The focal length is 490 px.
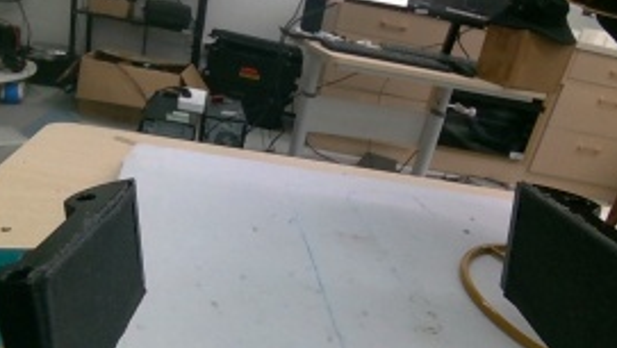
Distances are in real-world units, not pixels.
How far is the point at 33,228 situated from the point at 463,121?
2.857 meters

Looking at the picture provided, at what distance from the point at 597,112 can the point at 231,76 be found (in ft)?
6.843

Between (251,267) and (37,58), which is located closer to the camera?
(251,267)

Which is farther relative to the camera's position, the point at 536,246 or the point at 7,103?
the point at 7,103

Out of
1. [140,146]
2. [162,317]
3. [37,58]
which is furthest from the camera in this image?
[37,58]

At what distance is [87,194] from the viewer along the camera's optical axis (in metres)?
0.087

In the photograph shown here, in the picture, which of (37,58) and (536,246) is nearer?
(536,246)

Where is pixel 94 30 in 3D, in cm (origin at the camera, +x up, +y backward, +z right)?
(89.4, -299.5, -133.5)

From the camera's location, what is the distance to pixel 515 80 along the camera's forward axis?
166.4 cm

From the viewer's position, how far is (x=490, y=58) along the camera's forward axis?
5.703 ft

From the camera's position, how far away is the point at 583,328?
0.270 ft

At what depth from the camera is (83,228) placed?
0.072 metres

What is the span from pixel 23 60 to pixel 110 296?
122.80 inches

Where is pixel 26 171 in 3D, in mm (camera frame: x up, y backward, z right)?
(2, -368, -220)

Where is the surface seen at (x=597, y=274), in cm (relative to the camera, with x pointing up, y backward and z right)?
(-1.6, -8.0, 4.5)

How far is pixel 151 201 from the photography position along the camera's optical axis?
0.331m

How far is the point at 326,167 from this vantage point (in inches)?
20.03

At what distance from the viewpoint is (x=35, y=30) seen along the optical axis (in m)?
2.921

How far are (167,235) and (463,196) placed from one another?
1.087 ft

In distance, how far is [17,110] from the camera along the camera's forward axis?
238.5 cm

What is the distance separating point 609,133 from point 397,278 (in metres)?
3.132

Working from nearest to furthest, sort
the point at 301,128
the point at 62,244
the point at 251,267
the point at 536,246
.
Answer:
the point at 62,244 < the point at 536,246 < the point at 251,267 < the point at 301,128

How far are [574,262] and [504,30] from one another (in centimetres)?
179.0
